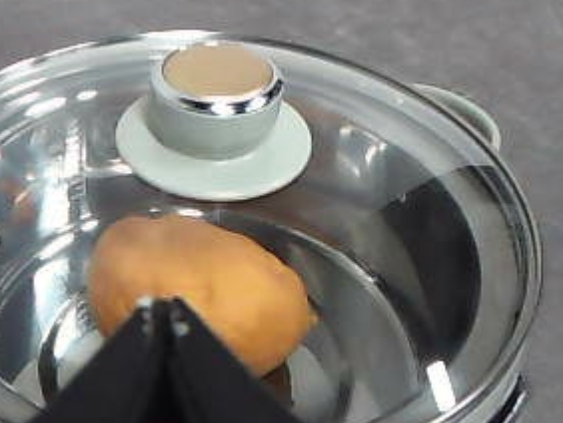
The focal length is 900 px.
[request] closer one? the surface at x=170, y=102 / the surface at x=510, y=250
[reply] The surface at x=170, y=102
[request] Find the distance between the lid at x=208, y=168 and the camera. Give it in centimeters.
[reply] About 30.2 centimetres
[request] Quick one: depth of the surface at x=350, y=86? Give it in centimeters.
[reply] About 41.6 centimetres
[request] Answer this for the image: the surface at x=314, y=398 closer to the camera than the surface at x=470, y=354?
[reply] No
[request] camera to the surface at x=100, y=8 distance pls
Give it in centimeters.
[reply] About 71.2 centimetres
